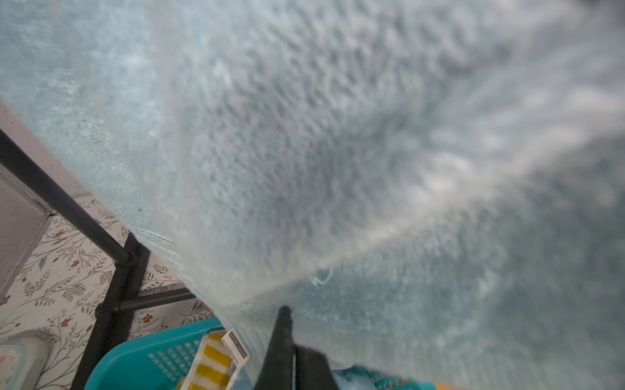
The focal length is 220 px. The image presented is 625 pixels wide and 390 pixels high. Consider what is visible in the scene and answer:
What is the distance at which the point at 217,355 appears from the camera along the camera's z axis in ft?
0.722

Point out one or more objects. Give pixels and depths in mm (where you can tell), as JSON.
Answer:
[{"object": "blue towel", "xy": [338, 151]}, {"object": "striped towel", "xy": [213, 368], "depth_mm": 216}]

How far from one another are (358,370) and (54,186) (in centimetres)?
42.4

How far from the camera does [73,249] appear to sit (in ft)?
1.500

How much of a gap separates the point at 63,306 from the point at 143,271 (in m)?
0.132

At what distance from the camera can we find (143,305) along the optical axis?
364mm

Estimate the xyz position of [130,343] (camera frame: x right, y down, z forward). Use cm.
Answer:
(-19.7, 16.7, 25.9)

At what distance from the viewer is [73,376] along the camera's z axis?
1.041 ft

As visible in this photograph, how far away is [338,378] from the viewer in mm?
59

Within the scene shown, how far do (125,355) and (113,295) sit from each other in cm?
14.1

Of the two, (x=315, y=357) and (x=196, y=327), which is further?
(x=196, y=327)

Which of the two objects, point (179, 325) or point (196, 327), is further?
point (179, 325)

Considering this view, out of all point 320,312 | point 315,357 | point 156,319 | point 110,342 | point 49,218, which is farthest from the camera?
point 49,218

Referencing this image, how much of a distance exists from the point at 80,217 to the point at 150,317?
18.5cm

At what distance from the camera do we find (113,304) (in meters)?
0.345

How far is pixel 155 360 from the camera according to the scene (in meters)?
0.268

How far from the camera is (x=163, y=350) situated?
26.1 centimetres

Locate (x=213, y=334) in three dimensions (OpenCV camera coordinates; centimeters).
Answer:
(-9.0, 14.3, 23.6)
